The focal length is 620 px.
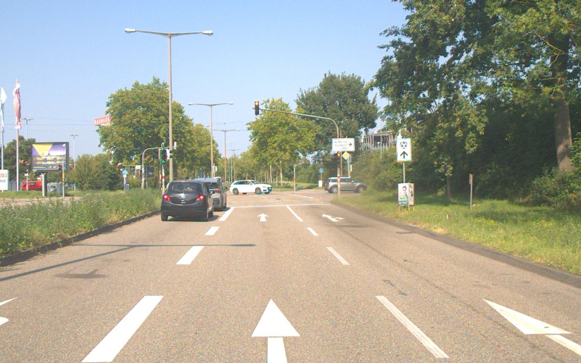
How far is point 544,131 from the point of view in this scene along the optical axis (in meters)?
29.1

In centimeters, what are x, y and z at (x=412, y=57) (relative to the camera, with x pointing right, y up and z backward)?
(552, 535, -2782)

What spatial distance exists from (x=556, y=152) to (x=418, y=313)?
821 inches

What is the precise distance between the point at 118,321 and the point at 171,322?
0.60 meters

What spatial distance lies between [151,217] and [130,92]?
57.9 m

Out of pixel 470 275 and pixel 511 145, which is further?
pixel 511 145

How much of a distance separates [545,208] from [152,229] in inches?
584

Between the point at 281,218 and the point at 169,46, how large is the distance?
688 inches

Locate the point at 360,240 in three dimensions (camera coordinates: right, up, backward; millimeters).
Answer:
(1827, -1469, -16057)

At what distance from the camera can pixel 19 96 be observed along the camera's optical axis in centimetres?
6620

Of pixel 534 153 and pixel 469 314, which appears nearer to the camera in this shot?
pixel 469 314

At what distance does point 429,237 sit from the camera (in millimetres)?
17039

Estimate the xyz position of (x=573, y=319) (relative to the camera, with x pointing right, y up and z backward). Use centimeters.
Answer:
(319, -149, -695)

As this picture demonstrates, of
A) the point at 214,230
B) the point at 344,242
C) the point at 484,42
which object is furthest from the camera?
the point at 484,42

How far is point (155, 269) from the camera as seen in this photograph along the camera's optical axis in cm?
1072

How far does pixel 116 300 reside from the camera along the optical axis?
7972 millimetres

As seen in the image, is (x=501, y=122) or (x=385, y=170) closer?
(x=501, y=122)

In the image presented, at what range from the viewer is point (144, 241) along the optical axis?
15.4 metres

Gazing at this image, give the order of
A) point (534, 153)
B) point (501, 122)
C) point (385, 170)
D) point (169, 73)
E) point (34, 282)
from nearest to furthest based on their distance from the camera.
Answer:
point (34, 282) → point (534, 153) → point (501, 122) → point (169, 73) → point (385, 170)

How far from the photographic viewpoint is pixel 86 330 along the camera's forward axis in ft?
21.0

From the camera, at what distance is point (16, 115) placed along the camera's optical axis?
6569cm

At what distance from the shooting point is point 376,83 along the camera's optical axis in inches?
1131

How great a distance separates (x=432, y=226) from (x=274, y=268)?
8.03 m
